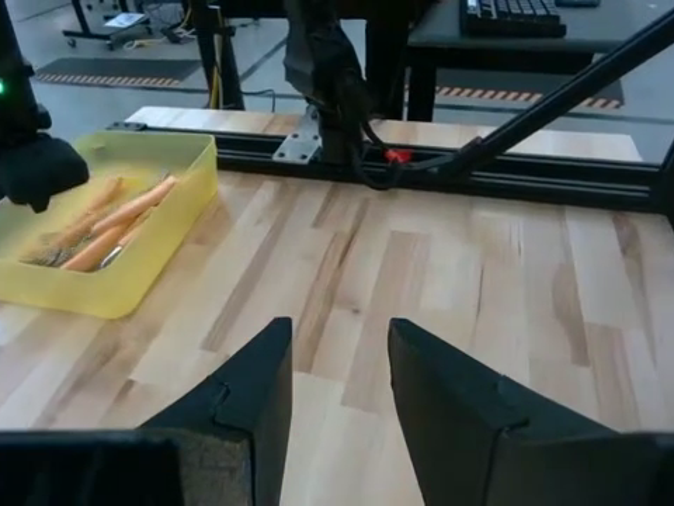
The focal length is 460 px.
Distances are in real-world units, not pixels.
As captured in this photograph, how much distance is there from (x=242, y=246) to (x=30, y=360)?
225 millimetres

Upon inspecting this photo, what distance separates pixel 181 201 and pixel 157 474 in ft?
1.574

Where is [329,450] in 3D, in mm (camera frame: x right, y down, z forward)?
(-6, 137, 316)

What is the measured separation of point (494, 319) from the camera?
1.315 feet

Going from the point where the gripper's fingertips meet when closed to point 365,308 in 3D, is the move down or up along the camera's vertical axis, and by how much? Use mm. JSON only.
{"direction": "down", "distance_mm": 30}

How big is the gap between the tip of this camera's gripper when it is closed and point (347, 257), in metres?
0.358

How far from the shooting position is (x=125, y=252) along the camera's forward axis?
15.42 inches

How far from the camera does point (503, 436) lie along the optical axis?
0.195 feet

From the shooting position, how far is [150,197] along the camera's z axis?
51.5 centimetres

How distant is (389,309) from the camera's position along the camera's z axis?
41.2cm

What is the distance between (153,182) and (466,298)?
0.420 m

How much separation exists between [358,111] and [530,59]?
0.426m

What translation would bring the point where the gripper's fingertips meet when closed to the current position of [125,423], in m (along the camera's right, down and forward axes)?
(-0.162, 0.110, 0.222)

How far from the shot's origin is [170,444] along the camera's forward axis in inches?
1.31

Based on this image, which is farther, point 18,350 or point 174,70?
point 174,70

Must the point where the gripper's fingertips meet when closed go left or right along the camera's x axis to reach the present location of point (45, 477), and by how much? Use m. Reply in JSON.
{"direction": "left", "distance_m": 0.024}

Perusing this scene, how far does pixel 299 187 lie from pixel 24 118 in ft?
1.002

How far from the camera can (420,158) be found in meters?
0.586

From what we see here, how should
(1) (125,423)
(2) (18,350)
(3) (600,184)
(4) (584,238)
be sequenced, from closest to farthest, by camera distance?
(1) (125,423) < (2) (18,350) < (4) (584,238) < (3) (600,184)

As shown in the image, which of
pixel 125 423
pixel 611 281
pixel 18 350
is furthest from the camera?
pixel 611 281

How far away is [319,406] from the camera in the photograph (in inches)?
13.44

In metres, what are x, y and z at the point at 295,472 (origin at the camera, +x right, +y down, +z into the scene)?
(-0.028, 0.149, 0.304)

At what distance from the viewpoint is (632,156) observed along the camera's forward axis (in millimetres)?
584

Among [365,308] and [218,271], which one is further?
[218,271]

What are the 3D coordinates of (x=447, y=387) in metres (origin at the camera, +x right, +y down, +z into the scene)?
(0.017, 0.021, 0.074)

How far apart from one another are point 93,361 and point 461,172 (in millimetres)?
428

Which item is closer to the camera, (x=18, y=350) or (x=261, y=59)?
(x=18, y=350)
